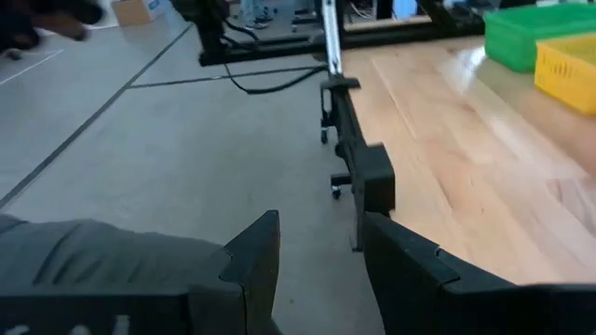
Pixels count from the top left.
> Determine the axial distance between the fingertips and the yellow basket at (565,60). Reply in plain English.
Still 0.275 m.
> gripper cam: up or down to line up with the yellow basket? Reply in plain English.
Head up to aim at the yellow basket.
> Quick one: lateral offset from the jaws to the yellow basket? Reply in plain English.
Close to 0.298 m to the right.
